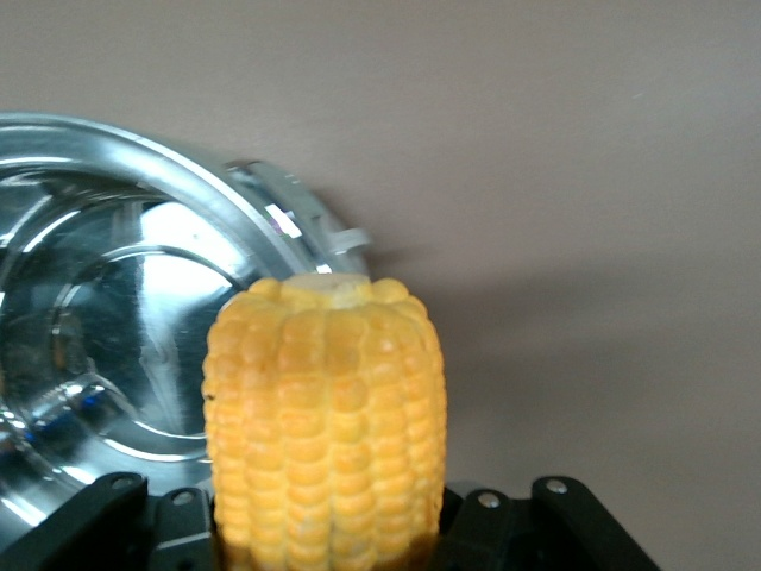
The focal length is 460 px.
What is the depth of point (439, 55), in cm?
29.2
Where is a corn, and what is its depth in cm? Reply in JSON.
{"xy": [326, 397], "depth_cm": 9.8}
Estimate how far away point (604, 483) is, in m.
0.331
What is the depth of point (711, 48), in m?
0.291
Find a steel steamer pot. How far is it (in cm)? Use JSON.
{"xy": [133, 232], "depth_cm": 22.4}
